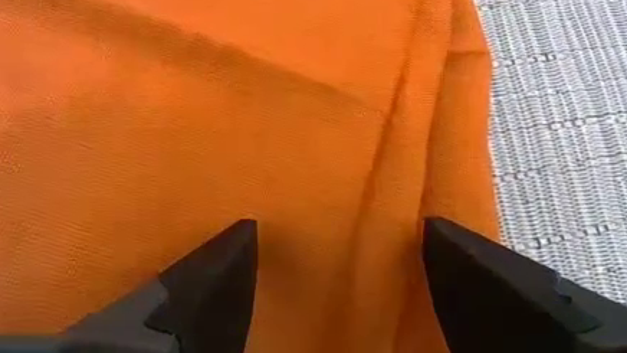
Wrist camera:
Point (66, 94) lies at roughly 113 mm from the camera.
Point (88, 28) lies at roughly 118 mm from the camera.
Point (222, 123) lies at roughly 118 mm from the camera.
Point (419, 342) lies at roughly 112 mm from the camera.
